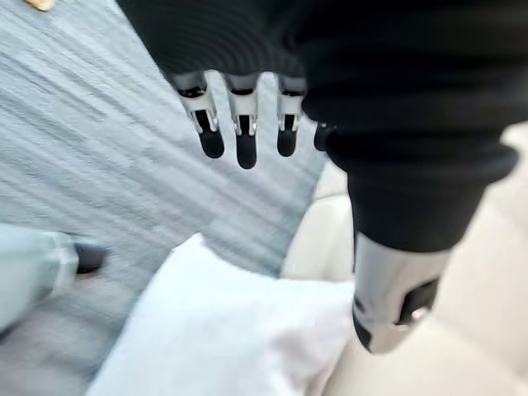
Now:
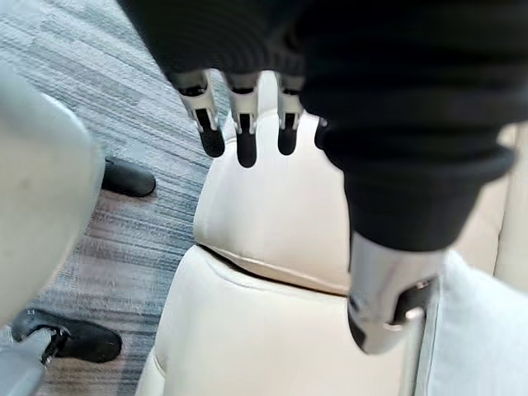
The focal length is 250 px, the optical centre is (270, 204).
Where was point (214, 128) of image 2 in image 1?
on the gripper
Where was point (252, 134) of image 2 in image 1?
on the gripper
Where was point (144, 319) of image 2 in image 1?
out of view
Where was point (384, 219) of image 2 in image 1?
on the gripper
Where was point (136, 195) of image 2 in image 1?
hidden
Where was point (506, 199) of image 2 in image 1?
out of view
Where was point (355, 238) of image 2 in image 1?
on the gripper
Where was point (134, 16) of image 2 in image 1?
on the gripper
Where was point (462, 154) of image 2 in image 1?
on the gripper
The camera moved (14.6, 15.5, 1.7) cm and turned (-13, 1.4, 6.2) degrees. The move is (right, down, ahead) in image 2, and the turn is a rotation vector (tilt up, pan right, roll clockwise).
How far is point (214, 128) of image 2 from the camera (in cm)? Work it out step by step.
Match in image 1: it moves with the camera, so can't triangulate
Estimated depth ~ 16.1 cm
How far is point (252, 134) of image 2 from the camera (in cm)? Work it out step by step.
Match in image 1: it moves with the camera, so can't triangulate
Estimated depth ~ 17.2 cm
